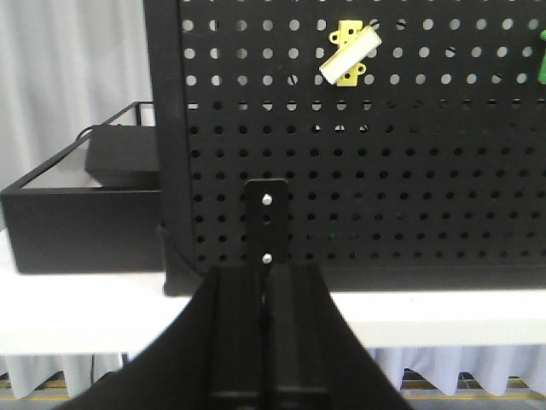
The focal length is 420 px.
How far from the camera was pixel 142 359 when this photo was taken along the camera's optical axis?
0.237 feet

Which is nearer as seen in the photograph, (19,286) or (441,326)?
(441,326)

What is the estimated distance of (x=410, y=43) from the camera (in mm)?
256

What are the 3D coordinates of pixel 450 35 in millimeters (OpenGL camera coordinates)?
(113, 91, -255)

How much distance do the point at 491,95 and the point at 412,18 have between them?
0.072 m

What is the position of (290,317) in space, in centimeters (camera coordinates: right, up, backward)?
(0.6, -2.7, -8.6)

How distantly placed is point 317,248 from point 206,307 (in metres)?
0.224

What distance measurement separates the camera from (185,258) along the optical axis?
0.307 meters

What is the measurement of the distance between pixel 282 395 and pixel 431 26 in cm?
24.6

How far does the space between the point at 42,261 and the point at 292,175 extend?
0.215m

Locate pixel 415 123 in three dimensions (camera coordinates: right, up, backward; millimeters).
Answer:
(99, 41, -274)

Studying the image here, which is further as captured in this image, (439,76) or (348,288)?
(348,288)

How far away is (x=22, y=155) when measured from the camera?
38.96 inches

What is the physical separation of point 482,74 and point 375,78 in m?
0.066

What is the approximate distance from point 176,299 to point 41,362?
116.8cm

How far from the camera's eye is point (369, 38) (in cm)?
23.9

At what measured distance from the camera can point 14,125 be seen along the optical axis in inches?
38.12

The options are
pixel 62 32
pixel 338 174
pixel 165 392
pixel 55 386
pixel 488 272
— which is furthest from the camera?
pixel 55 386

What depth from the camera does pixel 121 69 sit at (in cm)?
100.1

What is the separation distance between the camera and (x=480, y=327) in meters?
0.306

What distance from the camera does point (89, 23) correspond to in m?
0.926

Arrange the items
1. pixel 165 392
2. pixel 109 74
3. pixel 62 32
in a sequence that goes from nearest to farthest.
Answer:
pixel 165 392, pixel 62 32, pixel 109 74
